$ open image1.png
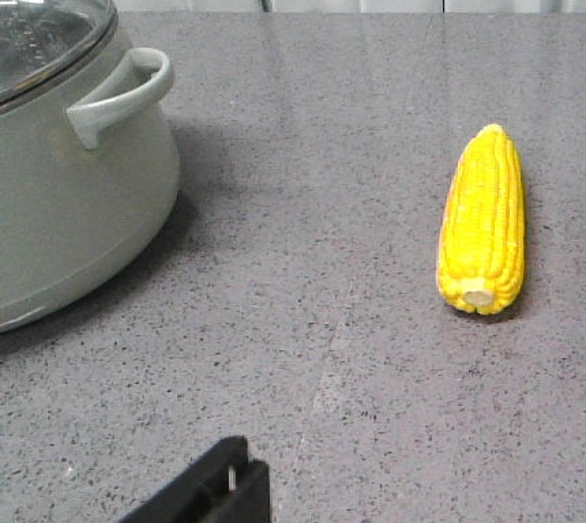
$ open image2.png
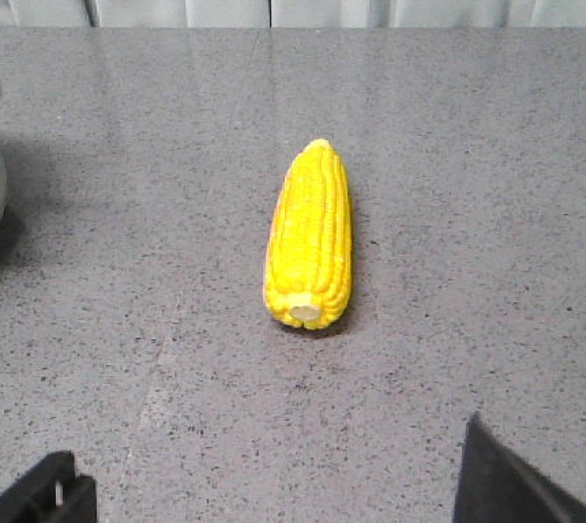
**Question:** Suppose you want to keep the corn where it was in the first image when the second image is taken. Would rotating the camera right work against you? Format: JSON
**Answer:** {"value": "yes"}

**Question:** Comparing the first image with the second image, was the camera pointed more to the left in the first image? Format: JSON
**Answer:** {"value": "yes"}

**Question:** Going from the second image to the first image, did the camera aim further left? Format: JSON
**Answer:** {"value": "yes"}

